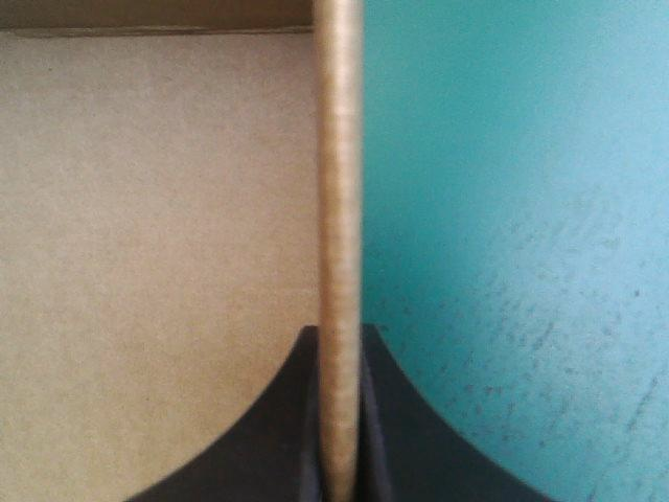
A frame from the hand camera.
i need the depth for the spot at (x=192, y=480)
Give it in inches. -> 2.5 inches
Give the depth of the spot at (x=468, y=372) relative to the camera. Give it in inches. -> 10.0 inches
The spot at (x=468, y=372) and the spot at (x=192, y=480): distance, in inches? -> 8.4 inches
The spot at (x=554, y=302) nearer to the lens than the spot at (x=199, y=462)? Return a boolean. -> False
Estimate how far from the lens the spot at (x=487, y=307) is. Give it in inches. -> 10.3 inches
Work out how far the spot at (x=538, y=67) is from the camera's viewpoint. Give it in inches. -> 11.5 inches
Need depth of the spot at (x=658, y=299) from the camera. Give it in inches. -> 9.3 inches
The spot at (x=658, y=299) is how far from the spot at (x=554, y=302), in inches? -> 1.7 inches
